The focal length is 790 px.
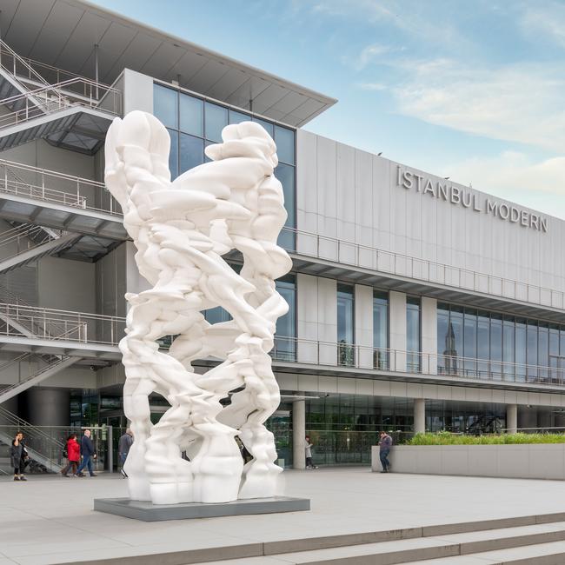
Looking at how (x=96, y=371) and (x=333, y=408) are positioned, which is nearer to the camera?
(x=96, y=371)

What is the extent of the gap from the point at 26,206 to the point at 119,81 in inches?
237

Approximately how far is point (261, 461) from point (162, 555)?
4380mm

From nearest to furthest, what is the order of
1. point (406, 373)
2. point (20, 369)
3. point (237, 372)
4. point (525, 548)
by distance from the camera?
point (525, 548) < point (237, 372) < point (20, 369) < point (406, 373)

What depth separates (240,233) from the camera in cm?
1373

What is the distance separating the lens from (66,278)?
29703 millimetres

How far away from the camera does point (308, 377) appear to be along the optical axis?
31484mm

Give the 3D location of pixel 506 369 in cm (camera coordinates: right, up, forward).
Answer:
(1148, -448, 4050)

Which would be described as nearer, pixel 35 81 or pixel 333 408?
pixel 35 81

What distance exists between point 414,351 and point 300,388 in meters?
7.07

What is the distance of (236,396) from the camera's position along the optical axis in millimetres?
13336

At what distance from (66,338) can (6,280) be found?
4404 millimetres

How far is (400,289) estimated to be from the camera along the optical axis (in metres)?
35.5

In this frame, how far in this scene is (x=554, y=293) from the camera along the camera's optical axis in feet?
143

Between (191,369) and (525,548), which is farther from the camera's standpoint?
(191,369)

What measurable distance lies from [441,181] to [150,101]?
1600cm

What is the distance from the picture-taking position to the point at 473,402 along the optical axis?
3822 centimetres

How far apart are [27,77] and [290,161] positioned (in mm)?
10812

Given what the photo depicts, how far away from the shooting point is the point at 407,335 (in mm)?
35812

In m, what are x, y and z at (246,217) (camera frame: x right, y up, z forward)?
(-0.61, 1.10, 13.46)

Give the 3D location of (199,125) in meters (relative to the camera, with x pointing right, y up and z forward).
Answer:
(-3.06, 5.78, 29.09)

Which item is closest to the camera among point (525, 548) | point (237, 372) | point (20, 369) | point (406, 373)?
point (525, 548)

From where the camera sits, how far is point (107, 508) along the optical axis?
498 inches
